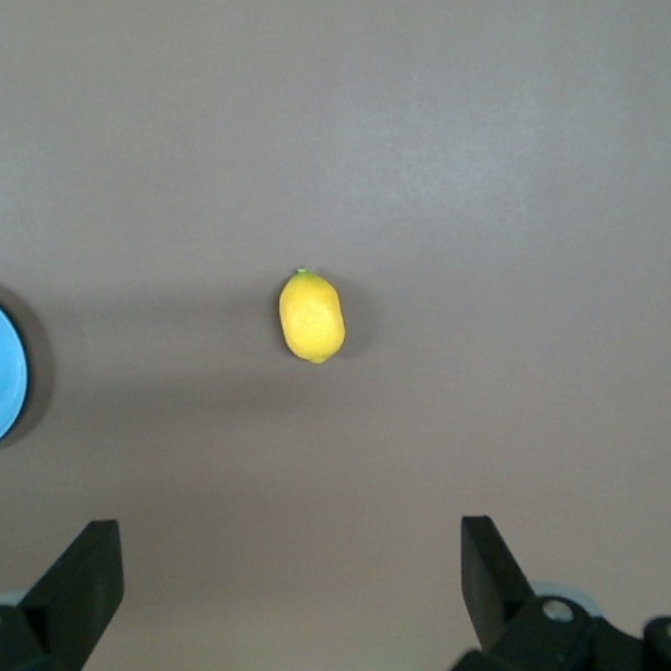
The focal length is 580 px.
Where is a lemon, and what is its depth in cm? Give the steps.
Location: (313, 320)
Edge pixels: (301, 267), (320, 363)
Apparent size = sqrt((320 - 301)^2 + (363 - 267)^2) = 98 px
Real size ≈ 9.5 cm
Distance = focal length * real size / apparent size = 580 * 9.5 / 98 = 56.2 cm
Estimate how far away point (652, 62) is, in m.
0.546
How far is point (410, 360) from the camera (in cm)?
60.3
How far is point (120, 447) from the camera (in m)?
0.628
